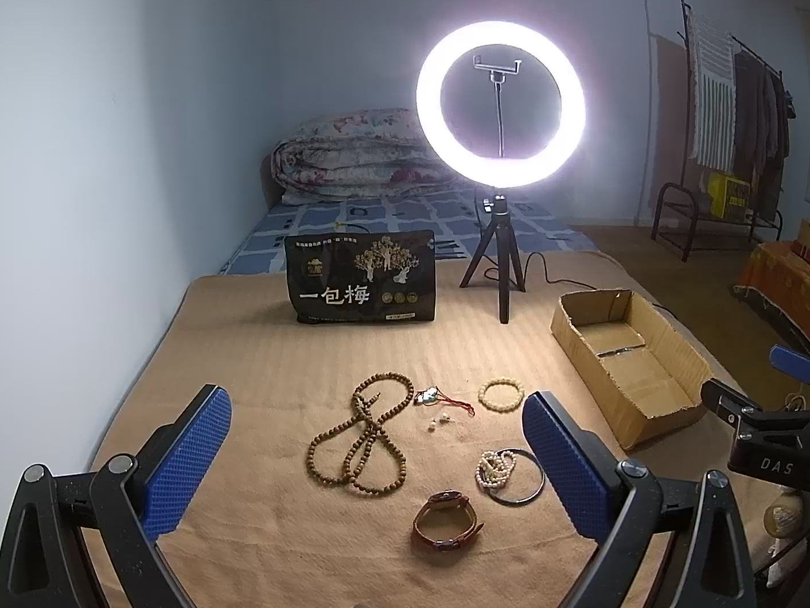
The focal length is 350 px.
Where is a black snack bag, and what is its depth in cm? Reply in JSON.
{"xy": [341, 276], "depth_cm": 56.1}
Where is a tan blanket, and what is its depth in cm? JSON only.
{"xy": [274, 553], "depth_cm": 25.4}
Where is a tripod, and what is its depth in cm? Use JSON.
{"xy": [501, 227], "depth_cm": 55.0}
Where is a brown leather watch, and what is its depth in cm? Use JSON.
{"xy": [450, 499], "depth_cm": 28.4}
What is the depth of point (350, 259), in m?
0.552
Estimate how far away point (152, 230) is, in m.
0.558
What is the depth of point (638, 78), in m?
1.396
